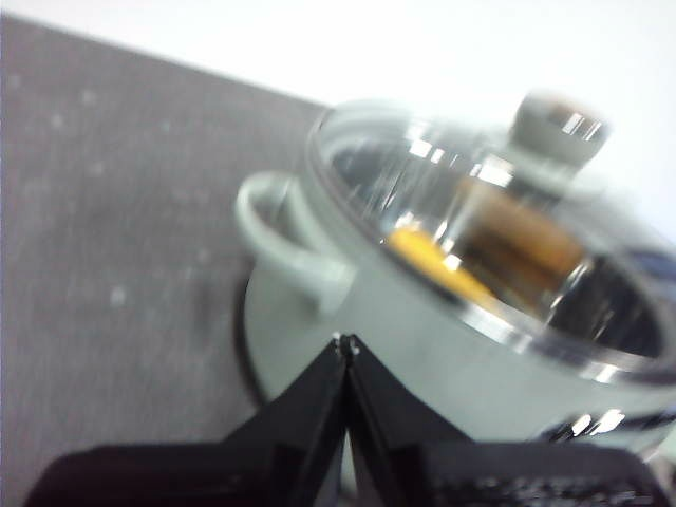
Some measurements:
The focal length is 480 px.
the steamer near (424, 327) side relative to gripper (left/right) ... right
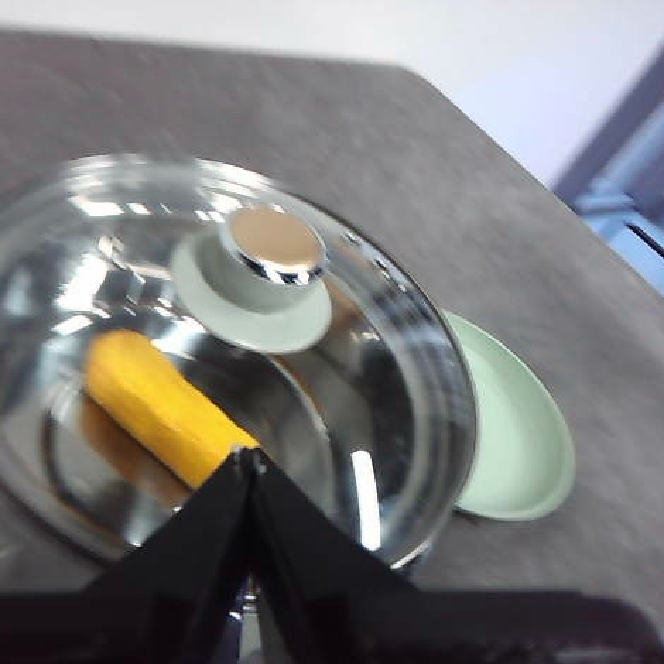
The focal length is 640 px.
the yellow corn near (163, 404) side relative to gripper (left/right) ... left
